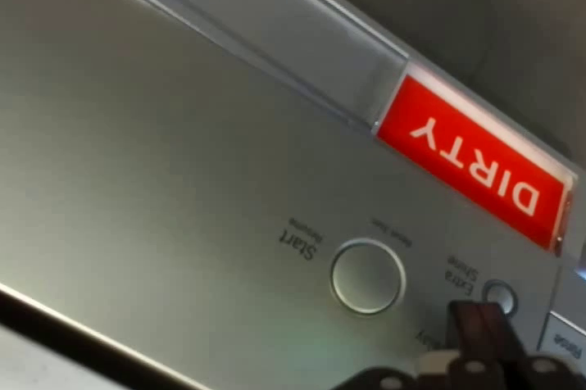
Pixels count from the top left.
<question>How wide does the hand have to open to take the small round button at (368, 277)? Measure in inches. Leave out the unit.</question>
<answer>0.8</answer>
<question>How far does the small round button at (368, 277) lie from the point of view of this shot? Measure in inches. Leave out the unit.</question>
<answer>6.8</answer>
